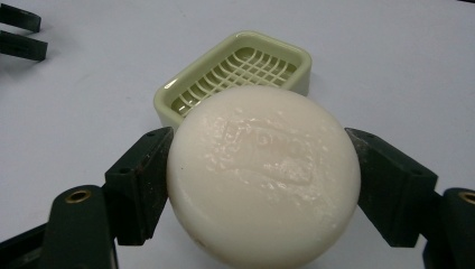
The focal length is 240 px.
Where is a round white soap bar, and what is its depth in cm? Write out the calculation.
Position in the image: (262, 178)
Endpoints: (167, 177), (359, 177)
Apparent size = 359 - 167 = 192 px
Real size ≈ 6.2 cm
Depth = focal length · real size / apparent size = 240 · 6.2 / 192 = 7.8 cm
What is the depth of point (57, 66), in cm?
28.2
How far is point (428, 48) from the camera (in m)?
0.242
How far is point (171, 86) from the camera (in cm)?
19.5
